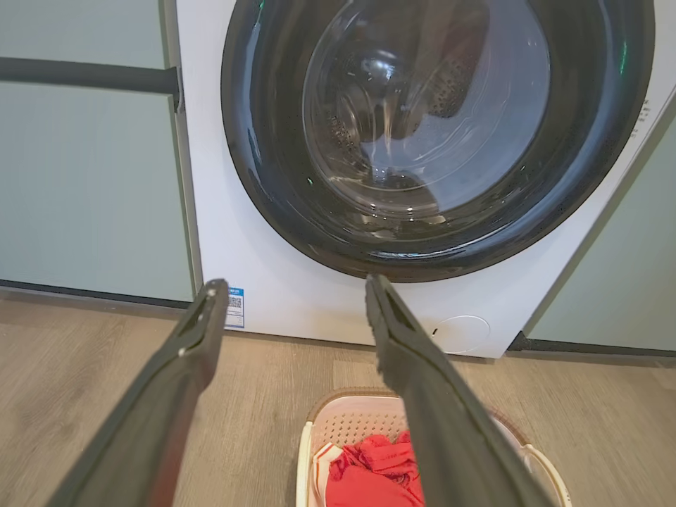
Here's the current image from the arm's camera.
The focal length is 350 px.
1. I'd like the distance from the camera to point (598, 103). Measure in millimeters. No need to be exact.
Approx. 407 millimeters.
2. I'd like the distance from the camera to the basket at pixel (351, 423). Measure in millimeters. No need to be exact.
Approx. 527 millimeters.
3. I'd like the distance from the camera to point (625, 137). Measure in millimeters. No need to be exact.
Approx. 420 millimeters.
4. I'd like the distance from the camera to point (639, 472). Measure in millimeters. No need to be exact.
Approx. 627 millimeters.
